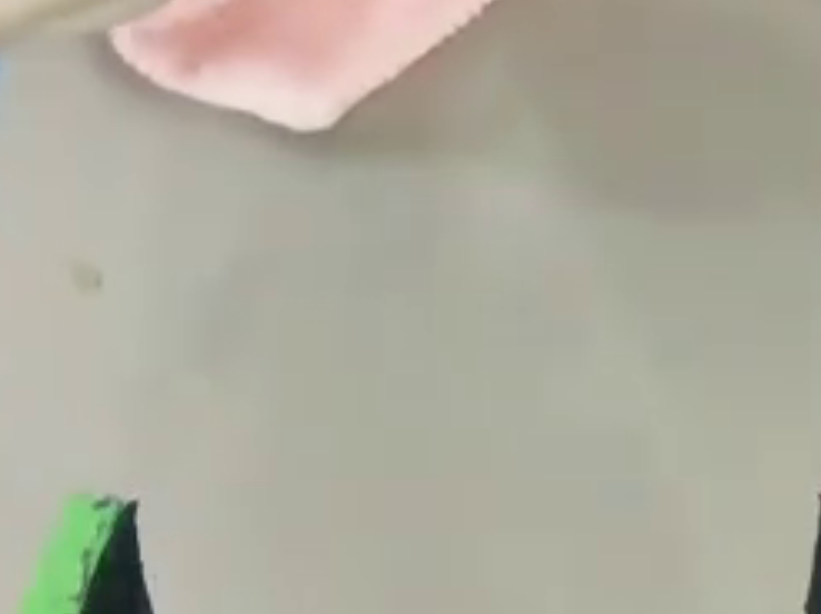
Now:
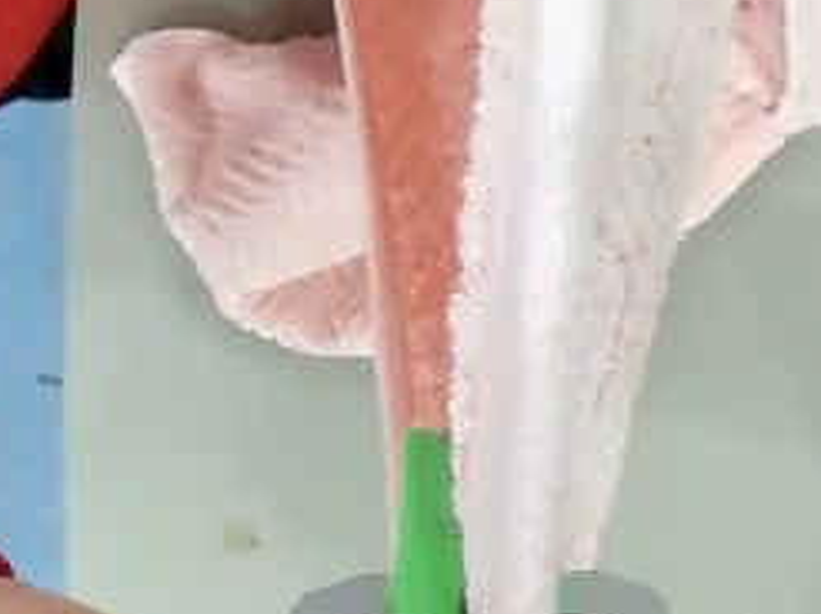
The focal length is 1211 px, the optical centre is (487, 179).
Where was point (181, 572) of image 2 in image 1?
[35, 310]
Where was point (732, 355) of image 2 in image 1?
[513, 113]
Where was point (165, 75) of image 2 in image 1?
out of view
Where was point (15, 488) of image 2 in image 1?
out of view
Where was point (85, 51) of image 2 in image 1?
out of view
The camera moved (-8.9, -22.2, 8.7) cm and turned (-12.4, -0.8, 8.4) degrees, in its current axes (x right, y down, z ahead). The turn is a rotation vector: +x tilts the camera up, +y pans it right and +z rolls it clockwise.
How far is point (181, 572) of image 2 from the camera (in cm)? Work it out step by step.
Match in image 1: (35, 310)
Lens distortion: too large to triangulate
Estimated depth: about 55.6 cm
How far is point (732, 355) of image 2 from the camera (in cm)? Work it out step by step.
Match in image 1: (513, 113)
Lens distortion: small
Corrected for the turn = (513, 113) rotated by (12.4, 0.8, -8.4) degrees = (501, -161)
Parallax in y = -161 - 355 = -516 px
Pixels from centre = -161 - 179 = -340 px
Depth = (focal length * move down - pixels from centre * move ahead) / parallax = (1211 * (-22.2) - (-340) * 8.7) / (-516) = (-26884.2 - (-2958)) / (-516) = -23926.2 / (-516) = 46.4 cm
